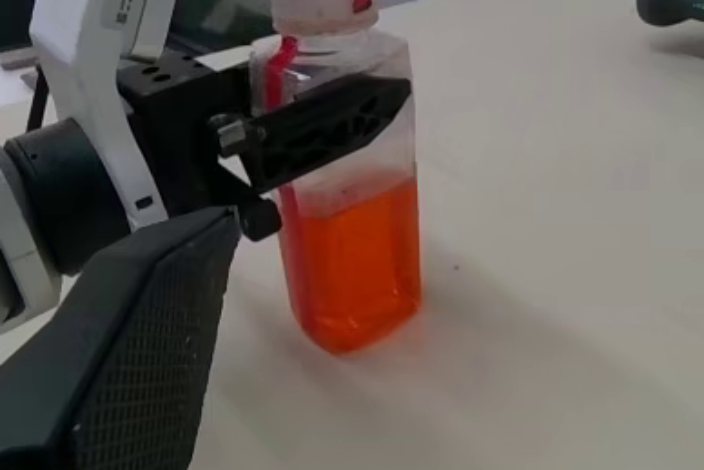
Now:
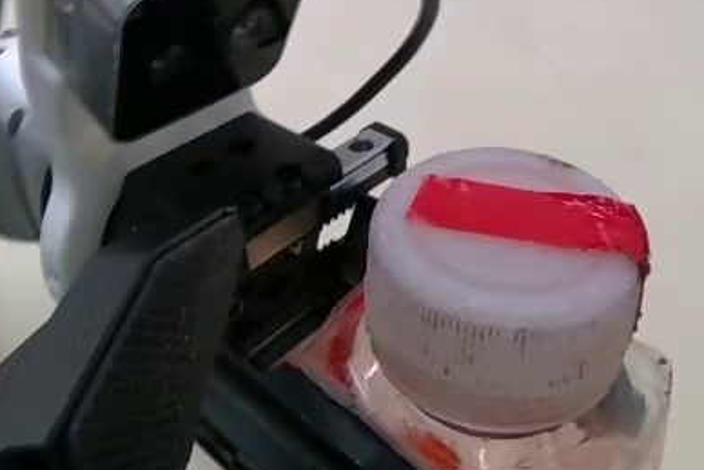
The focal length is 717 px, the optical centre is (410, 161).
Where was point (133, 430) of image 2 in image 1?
on the gripper
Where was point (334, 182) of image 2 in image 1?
moved
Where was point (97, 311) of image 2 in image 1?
on the gripper
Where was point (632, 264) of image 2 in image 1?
moved
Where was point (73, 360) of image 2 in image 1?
on the gripper
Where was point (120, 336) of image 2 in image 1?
on the gripper
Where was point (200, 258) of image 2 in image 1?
on the gripper
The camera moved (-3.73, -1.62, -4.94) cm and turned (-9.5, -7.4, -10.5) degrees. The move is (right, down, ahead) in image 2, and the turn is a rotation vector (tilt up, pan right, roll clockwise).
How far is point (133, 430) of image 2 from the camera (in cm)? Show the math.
Match in image 1: it moves with the camera, so can't triangulate
Depth: about 6.6 cm
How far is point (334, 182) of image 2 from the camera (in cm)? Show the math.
Match in image 1: it moved, so can't triangulate
Depth: about 16.2 cm
